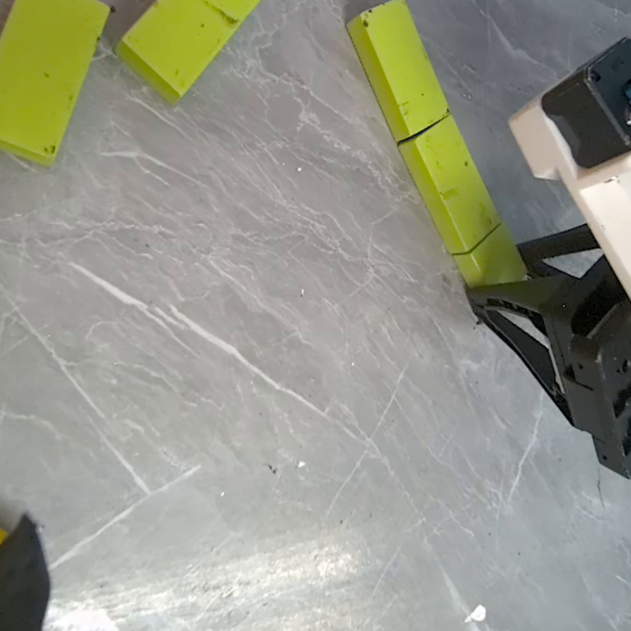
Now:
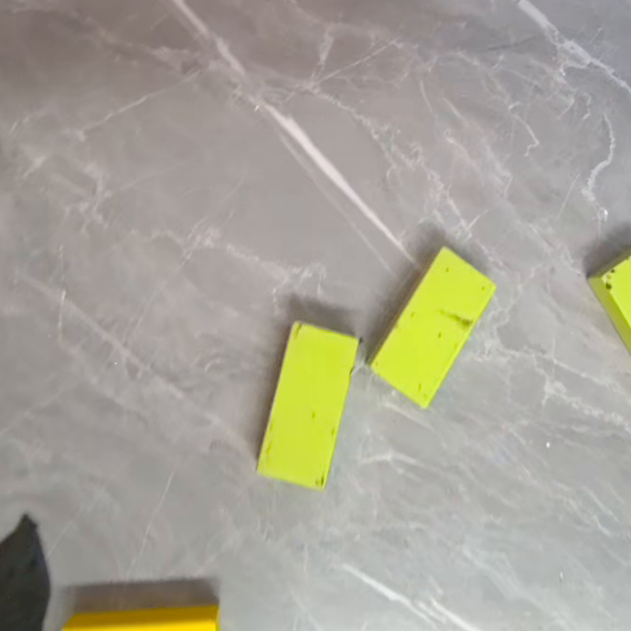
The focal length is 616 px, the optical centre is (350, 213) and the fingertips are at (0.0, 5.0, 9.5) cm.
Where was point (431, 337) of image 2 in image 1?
[192, 25]
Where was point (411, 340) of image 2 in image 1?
[171, 23]
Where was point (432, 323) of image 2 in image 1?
[194, 11]
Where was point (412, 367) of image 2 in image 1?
[169, 52]
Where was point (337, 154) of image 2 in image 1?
out of view
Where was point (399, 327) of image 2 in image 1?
[157, 7]
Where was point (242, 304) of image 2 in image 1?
out of view
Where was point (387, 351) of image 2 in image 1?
[142, 28]
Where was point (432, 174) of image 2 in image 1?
out of view
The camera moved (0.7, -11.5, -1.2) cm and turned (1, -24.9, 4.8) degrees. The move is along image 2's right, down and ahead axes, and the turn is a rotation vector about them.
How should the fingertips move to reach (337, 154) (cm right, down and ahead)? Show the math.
Match in image 1: out of view, so can't triangulate
Depth by eye ≈ 28.9 cm
Right of the camera ≈ -0.6 cm
Down from the camera ≈ -2.6 cm
From the fingertips = (right, down, depth) - fingertips = (-0.6, -2.6, 28.9) - (0.0, 5.0, 9.5) = (-0.6, -7.6, 19.4) cm
Between the fingers? no
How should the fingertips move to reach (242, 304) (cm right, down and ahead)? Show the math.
Match in image 1: out of view, so can't triangulate
Depth by eye ≈ 27.5 cm
Right of the camera ≈ -4.8 cm
Down from the camera ≈ 3.8 cm
From the fingertips = (right, down, depth) - fingertips = (-4.8, 3.8, 27.5) - (0.0, 5.0, 9.5) = (-4.8, -1.2, 18.0) cm
Between the fingers? no
